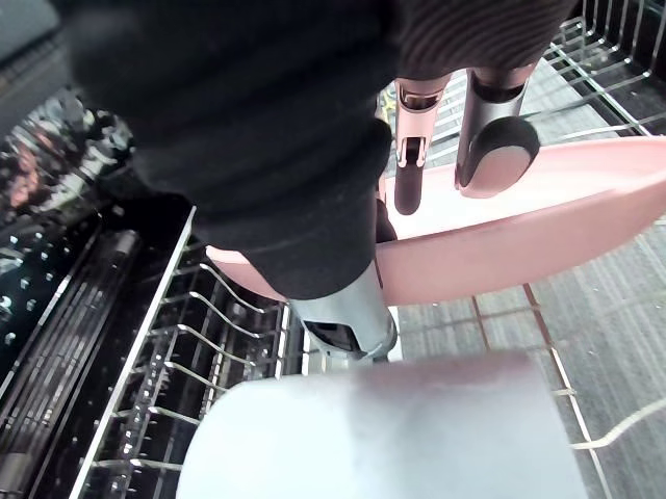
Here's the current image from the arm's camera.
Prompt: What's the camera depth reading for the spot at pixel 366,52? (Unit: millimetres)
Response: 51 millimeters

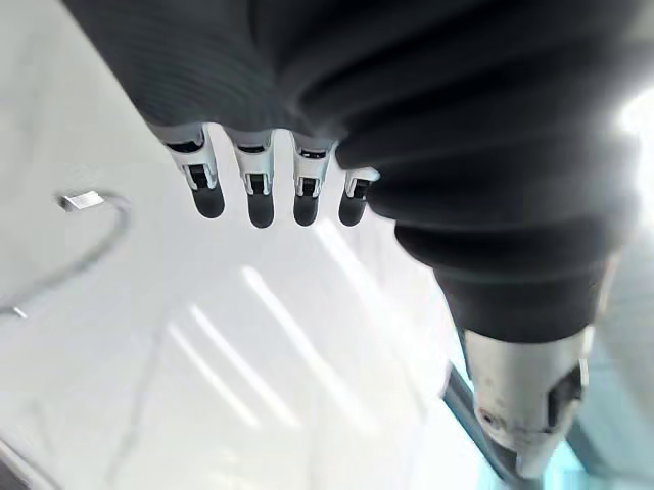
Prompt: What's the camera depth reading for the spot at pixel 382,146? (Unit: millimetres)
Response: 77 millimeters

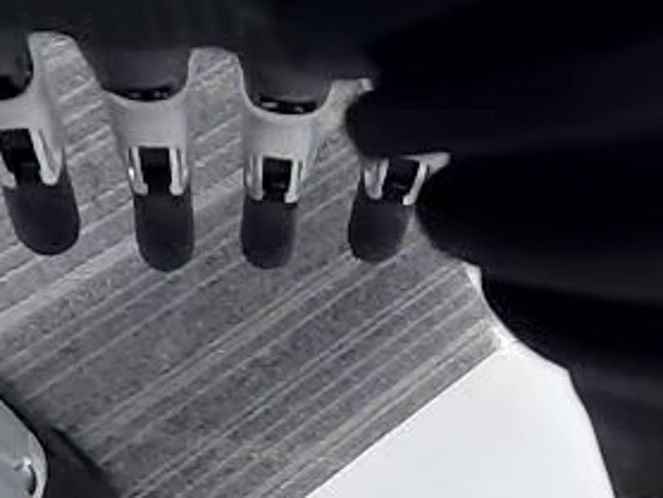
Prompt: What's the camera depth reading for the spot at pixel 370,213? (Unit: millimetres)
Response: 181 millimeters

